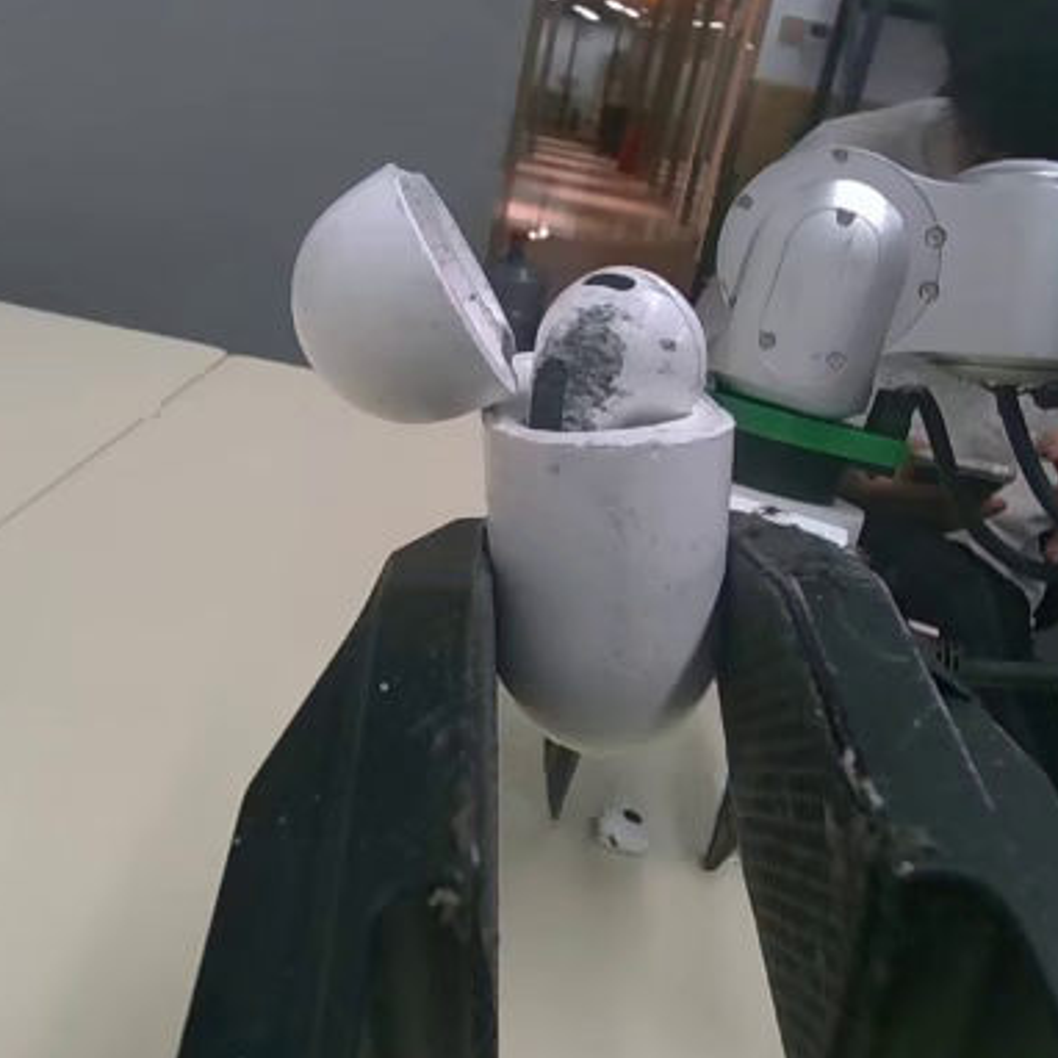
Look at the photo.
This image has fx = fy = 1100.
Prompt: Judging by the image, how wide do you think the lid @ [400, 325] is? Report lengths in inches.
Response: 0.6 inches

